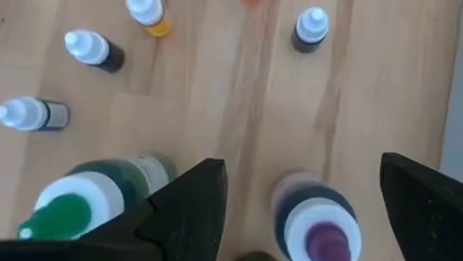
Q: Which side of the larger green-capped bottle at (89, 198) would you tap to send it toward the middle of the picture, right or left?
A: left
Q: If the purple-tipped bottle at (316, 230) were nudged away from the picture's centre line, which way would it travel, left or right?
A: right
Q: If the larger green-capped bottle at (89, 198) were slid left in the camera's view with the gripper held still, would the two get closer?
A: no
